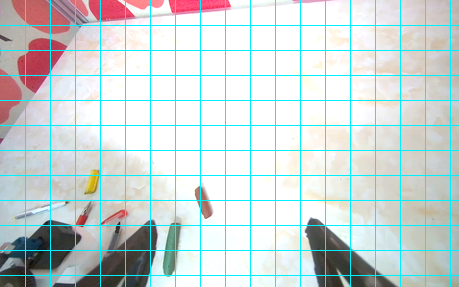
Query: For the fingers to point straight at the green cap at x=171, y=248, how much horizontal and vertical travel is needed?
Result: Left 3.3 inches / down 5.4 inches.
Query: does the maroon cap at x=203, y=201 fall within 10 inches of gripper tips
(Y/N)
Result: Y.
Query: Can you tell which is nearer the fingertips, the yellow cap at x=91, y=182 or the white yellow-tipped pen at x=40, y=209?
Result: The yellow cap.
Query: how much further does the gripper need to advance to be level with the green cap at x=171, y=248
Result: Around 2.8 inches.
